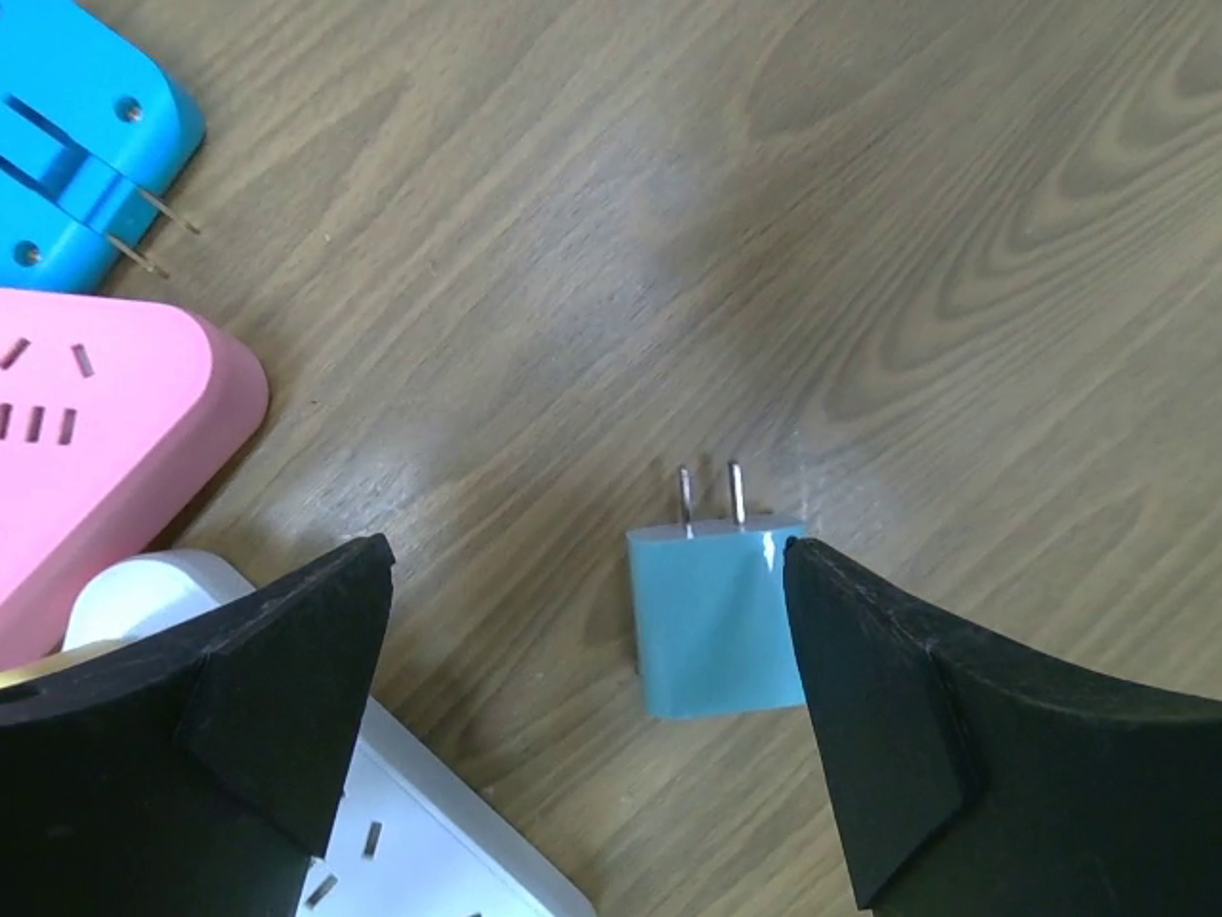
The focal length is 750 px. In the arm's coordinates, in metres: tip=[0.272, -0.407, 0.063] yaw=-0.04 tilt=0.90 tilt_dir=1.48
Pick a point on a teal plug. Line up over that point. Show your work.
Teal plug: at (715, 623)
Where the gripper would land: (583, 534)
Gap right in the picture ≈ 0.029 m
Gap up in the picture ≈ -0.019 m
Picture right, in the arm's axes = (cos(yaw), sin(yaw)) = (cos(-0.04), sin(-0.04)) = (0.999, -0.040)
Picture up, in the arm's axes = (-sin(yaw), cos(yaw)) = (0.040, 0.999)
Move = gap right · picture right + gap up · picture up = 0.029 · (0.999, -0.040) + (-0.019) · (0.040, 0.999) = (0.028, -0.020) m
Goal = tip + move = (0.272, -0.407) + (0.028, -0.020) = (0.300, -0.427) m
Distance to move = √(0.028² + (-0.020)²) = 0.034 m
Already lined up (within 0.02 m)? 0.034 ≥ 0.02, so no
